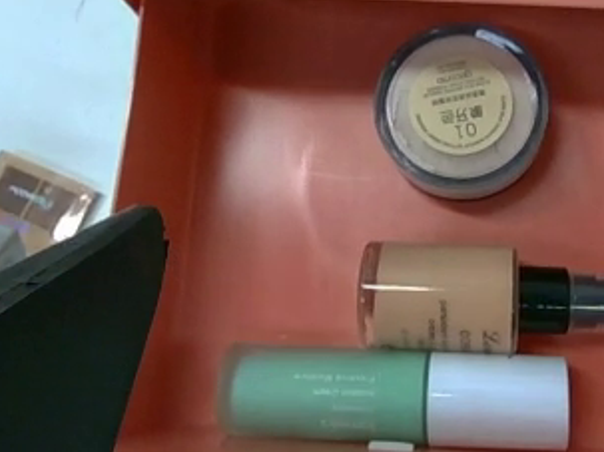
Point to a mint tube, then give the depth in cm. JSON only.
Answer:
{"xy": [397, 397], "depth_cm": 25.8}

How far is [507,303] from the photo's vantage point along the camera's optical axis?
0.820ft

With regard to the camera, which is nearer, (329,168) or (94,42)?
(329,168)

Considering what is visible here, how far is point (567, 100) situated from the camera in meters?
0.283

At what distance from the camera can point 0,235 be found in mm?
338

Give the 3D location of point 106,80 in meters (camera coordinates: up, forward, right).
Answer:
(0.093, 0.508, -0.122)

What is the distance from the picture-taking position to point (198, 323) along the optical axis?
30.4 centimetres

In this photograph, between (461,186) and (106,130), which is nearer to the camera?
(461,186)

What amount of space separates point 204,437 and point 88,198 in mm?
247

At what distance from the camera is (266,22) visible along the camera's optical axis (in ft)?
1.016

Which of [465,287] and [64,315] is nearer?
[64,315]

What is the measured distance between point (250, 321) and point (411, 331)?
0.067 meters

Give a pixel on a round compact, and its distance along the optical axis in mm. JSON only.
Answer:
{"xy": [461, 110], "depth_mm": 270}

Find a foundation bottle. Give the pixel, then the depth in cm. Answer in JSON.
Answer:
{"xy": [457, 295], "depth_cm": 25.4}

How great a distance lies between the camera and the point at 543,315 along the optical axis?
10.00 inches

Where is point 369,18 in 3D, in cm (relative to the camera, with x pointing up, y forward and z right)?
(8.1, 30.0, 2.6)

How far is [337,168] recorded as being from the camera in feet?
0.992

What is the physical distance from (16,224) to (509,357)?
13.19 inches

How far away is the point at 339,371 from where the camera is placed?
26.6cm
